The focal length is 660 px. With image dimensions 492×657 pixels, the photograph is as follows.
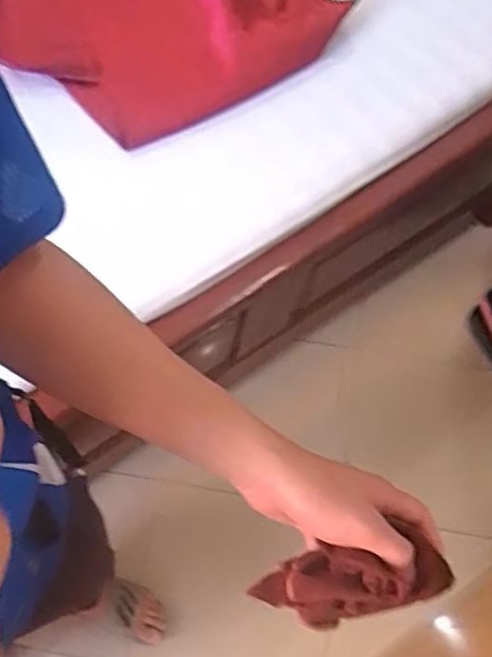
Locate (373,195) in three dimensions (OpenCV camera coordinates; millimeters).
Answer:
(200, -203, 1176)

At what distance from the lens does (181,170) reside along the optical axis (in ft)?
3.78

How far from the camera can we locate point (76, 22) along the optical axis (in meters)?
1.24

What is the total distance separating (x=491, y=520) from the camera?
1.46 meters

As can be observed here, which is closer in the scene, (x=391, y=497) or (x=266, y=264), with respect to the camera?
(x=391, y=497)

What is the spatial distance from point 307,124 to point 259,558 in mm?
806

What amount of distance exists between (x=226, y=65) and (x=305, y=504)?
0.96 meters

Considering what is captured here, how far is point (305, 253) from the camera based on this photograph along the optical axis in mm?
1152

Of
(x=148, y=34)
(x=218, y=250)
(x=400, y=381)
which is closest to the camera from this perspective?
(x=218, y=250)

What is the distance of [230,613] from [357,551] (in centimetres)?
97.6

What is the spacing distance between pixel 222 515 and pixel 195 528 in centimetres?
6.7

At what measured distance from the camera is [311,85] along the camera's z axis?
119.6 cm

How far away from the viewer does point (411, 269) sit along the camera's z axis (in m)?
1.63

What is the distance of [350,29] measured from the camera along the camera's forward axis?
4.147 ft

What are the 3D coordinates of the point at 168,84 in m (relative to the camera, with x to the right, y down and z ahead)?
(-0.139, -0.397, 1.208)

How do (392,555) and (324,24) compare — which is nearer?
(392,555)

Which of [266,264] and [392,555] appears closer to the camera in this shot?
[392,555]

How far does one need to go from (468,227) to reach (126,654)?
50.11 inches

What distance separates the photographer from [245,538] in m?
1.33

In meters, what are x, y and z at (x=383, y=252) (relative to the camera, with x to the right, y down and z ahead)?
(0.270, -0.138, 1.446)

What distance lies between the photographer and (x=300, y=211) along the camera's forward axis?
113.0 centimetres

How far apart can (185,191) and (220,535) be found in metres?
0.69

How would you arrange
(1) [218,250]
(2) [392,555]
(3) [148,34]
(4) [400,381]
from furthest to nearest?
1. (4) [400,381]
2. (3) [148,34]
3. (1) [218,250]
4. (2) [392,555]
